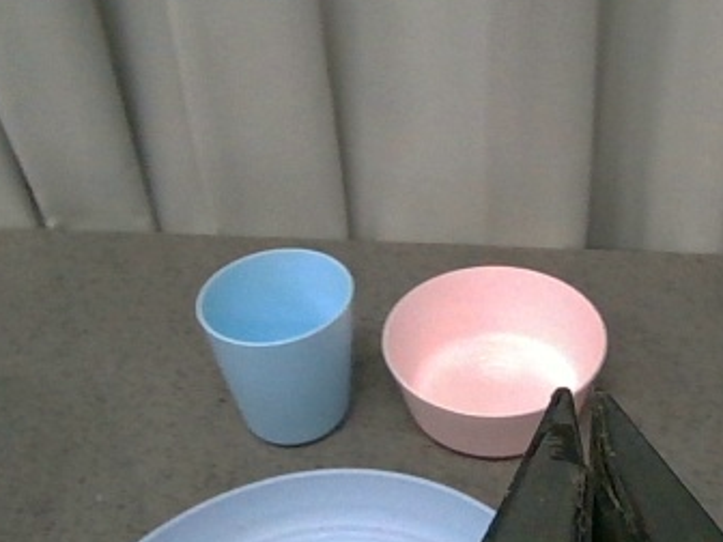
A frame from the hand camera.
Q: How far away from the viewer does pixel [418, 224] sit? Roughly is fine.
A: Approx. 62 centimeters
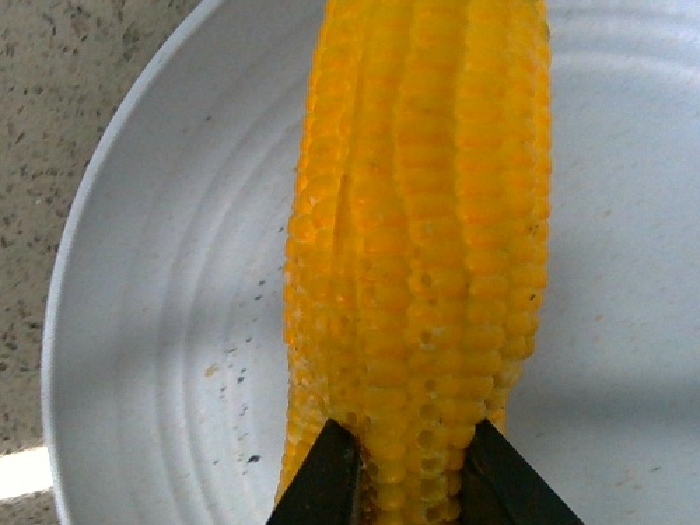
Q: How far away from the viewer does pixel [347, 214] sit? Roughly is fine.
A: Approx. 8 centimeters
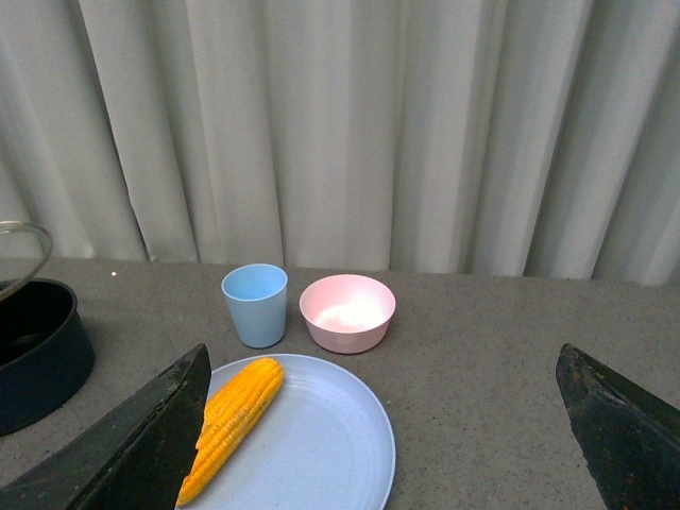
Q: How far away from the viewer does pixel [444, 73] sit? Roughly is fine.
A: Approx. 53 centimeters
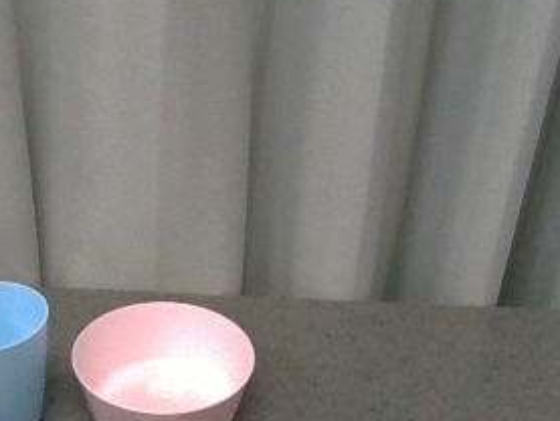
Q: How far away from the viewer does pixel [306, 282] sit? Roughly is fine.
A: Approx. 69 centimeters
